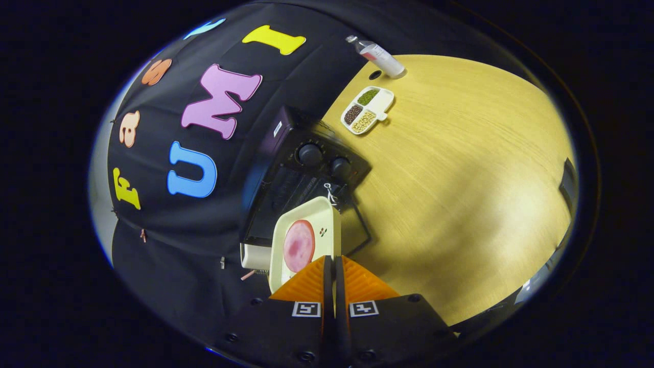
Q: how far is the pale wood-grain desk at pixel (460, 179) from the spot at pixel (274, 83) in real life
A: Roughly 78.3 cm
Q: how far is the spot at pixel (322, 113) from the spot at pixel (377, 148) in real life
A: Roughly 52.1 cm
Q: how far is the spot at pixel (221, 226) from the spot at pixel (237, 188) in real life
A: Roughly 29.9 cm
